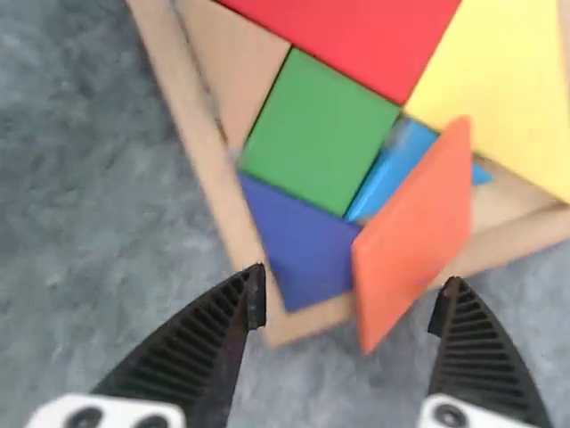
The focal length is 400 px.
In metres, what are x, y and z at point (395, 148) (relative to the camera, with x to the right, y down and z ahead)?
(0.030, -0.020, 0.121)

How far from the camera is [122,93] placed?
0.115 m

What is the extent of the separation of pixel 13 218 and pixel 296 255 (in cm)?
8.5

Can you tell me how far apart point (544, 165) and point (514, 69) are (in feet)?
0.107

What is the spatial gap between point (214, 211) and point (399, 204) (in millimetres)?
55

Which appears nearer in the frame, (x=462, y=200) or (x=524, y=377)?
(x=524, y=377)

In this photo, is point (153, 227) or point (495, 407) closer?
point (495, 407)

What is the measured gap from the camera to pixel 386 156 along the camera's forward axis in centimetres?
12.2

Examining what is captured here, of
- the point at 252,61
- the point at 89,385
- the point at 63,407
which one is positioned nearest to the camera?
the point at 63,407

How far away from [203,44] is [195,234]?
0.056m

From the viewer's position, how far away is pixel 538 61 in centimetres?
12.0

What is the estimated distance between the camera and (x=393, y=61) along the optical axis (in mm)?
113

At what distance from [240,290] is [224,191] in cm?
2.9

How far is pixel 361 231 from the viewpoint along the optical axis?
12.5cm

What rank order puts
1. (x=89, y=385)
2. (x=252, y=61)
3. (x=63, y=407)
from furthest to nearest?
(x=89, y=385), (x=252, y=61), (x=63, y=407)

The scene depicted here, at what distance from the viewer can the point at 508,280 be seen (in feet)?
0.481

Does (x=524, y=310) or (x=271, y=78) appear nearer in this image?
(x=271, y=78)

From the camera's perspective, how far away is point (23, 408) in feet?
0.447

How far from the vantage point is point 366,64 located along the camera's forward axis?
0.370 feet

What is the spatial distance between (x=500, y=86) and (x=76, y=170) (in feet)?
0.422

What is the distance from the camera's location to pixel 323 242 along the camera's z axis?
126 mm

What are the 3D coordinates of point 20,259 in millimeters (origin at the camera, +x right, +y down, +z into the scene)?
(-84, 14, 124)

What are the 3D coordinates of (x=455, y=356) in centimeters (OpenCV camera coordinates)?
(3.6, 3.1, 8.9)
